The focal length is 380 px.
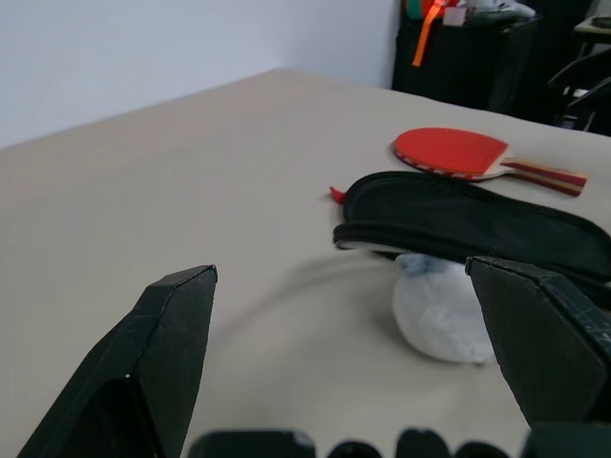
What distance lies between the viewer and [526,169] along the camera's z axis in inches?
18.67

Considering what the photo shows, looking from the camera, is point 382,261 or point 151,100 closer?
point 382,261

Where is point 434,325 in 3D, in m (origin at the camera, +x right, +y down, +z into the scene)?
(0.076, 0.056, 0.226)

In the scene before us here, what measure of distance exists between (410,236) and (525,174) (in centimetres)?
37.1

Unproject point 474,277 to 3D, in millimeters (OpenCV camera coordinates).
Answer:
(46, 12, 104)

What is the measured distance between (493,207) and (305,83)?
20.83 inches

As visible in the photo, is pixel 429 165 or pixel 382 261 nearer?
pixel 382 261

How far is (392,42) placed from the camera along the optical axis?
4.083ft

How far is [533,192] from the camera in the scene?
454mm

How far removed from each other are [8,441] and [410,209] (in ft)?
1.230

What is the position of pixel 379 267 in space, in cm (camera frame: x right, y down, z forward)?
(6.4, 3.1, 33.6)

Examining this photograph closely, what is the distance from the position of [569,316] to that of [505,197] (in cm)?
40.2

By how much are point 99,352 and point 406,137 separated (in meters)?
0.546

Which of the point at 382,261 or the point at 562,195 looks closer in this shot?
the point at 382,261

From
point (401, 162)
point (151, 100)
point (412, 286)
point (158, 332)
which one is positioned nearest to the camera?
point (158, 332)

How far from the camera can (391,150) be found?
1.780 ft

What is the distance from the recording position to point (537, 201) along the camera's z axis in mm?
438

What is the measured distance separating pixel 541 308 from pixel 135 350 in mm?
75

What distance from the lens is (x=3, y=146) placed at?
1.707 ft

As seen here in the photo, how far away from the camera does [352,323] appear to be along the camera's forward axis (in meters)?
0.281

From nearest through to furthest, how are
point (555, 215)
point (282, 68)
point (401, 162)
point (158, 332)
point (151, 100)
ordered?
point (158, 332) < point (555, 215) < point (401, 162) < point (151, 100) < point (282, 68)

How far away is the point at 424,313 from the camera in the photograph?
228 millimetres

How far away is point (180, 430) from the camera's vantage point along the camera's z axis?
0.237 ft
